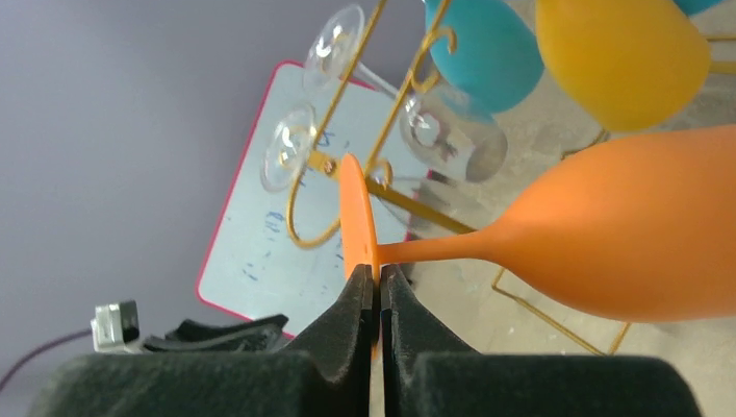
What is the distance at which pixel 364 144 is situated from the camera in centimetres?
71.9

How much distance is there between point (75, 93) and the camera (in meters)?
0.67

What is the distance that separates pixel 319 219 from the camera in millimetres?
717

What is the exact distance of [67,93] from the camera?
66.1 centimetres

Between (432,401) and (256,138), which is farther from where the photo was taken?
(256,138)

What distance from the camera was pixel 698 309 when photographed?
0.15 m

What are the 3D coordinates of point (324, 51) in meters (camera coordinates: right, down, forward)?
(-0.031, -0.112, 0.330)

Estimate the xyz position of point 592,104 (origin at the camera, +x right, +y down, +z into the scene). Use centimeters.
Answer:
(14.7, -6.8, 29.2)

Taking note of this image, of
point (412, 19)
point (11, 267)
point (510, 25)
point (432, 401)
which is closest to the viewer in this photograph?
point (432, 401)

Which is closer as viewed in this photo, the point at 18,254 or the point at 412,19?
the point at 18,254

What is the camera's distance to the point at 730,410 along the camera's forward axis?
33.6 cm

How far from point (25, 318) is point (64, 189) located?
8.07 inches

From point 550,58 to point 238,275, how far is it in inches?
22.68

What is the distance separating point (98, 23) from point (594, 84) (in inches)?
26.74

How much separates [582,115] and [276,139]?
1.297 ft

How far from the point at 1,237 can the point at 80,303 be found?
144 mm

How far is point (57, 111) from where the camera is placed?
0.66 m

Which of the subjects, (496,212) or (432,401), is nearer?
(432,401)

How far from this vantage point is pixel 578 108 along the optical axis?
0.56 meters

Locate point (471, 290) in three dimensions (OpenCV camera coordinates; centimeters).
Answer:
(13.8, 10.9, 59.6)

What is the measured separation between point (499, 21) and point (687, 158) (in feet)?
0.82

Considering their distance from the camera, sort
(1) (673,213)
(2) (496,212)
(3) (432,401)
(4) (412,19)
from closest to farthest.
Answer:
(3) (432,401) → (1) (673,213) → (2) (496,212) → (4) (412,19)

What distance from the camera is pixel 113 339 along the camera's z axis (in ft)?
1.43
